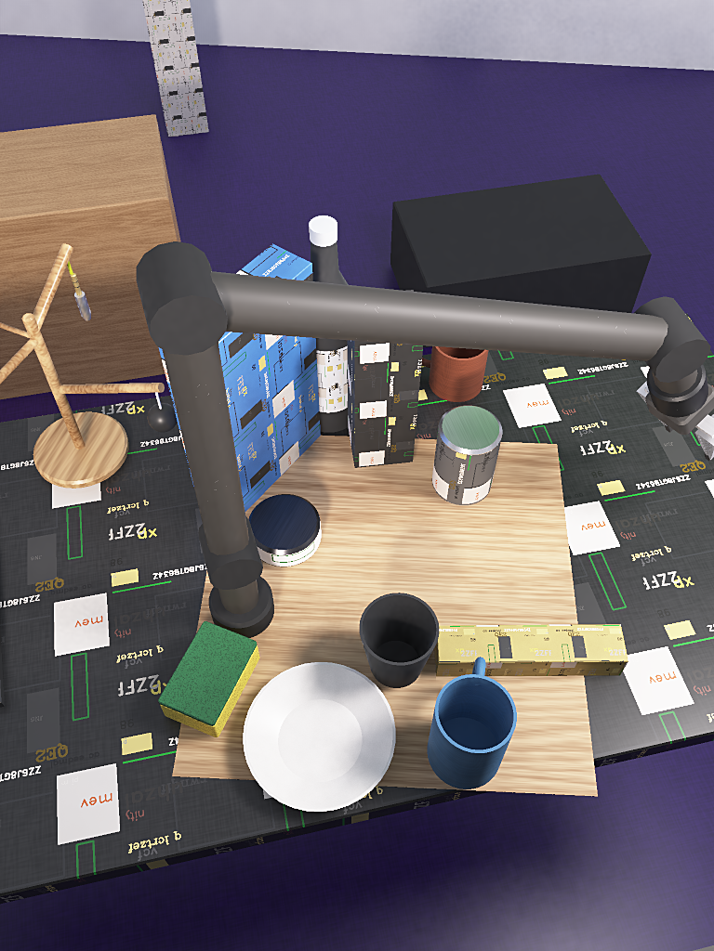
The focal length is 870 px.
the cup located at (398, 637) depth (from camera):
95.8 cm.
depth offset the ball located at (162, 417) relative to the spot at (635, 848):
-68.1 cm.
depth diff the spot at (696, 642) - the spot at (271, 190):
-191.6 cm.
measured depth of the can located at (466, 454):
98.9 cm.
